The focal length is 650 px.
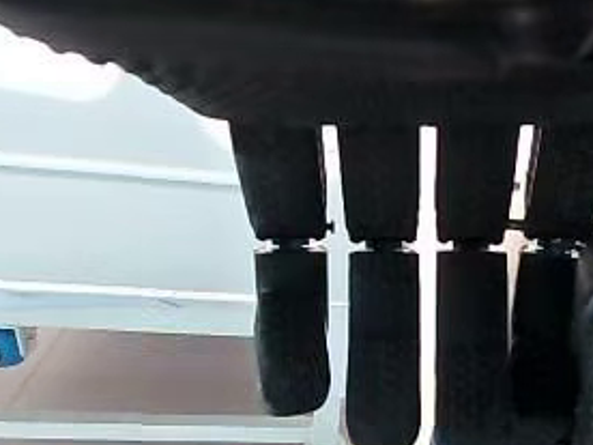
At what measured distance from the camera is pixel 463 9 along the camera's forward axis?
58 mm

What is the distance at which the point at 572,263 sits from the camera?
0.099 meters

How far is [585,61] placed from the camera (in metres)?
0.061

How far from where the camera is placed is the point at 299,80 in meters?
0.072

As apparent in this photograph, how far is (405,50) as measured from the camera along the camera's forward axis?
63mm

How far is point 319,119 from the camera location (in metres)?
0.081

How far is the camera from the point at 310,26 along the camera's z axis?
6.3 centimetres

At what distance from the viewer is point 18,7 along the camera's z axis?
6.6cm

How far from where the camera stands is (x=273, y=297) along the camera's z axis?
121mm
